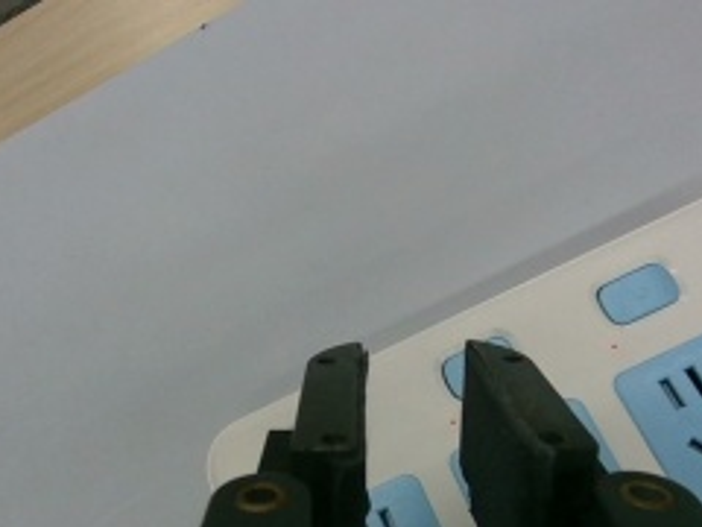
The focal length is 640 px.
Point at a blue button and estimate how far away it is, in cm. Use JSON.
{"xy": [644, 291], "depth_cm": 15.3}
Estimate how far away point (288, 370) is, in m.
0.200
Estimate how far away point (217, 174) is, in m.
0.231
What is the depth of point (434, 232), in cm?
20.5
